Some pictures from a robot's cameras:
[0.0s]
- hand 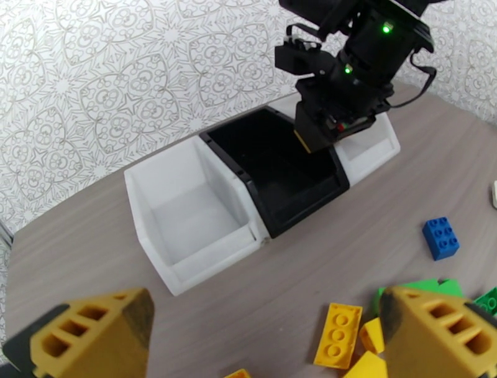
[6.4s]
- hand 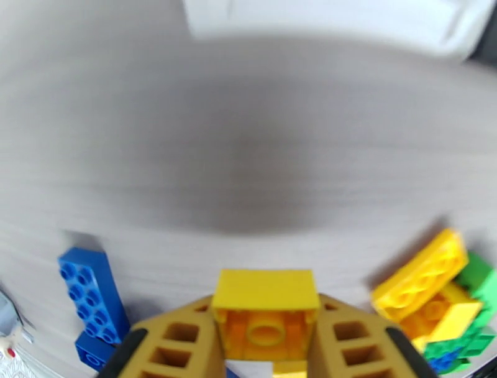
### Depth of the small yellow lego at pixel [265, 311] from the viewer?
2.7 inches.

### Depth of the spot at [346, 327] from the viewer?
2.7 inches.

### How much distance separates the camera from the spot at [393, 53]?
4.2 inches.

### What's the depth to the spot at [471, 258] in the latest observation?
5.0 inches.

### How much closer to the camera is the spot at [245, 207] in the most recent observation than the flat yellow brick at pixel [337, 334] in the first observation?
2.8 inches.

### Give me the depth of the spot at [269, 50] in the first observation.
22.3 inches.

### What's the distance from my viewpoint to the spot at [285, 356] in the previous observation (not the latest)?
7.8 inches.

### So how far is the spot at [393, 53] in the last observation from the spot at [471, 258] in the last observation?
5.7 inches.

